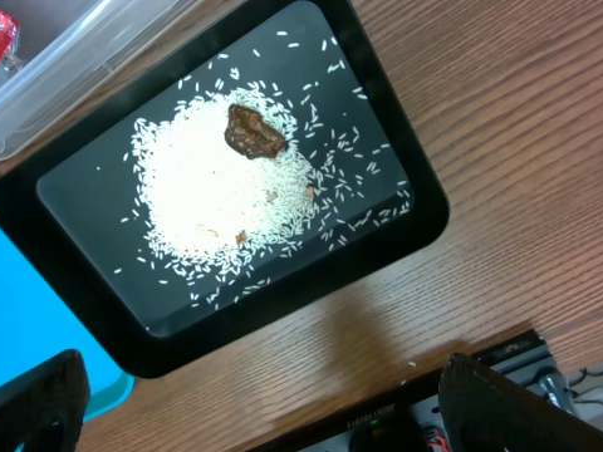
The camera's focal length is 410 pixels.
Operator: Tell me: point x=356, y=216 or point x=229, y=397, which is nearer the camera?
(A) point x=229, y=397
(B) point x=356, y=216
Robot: (B)
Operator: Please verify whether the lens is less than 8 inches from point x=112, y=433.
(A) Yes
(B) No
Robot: (B)
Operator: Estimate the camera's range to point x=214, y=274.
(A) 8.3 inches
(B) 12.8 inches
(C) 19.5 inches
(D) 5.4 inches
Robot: (B)
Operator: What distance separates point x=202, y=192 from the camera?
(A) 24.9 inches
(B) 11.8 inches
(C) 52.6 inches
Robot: (B)
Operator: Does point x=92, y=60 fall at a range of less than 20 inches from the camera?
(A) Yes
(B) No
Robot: (A)
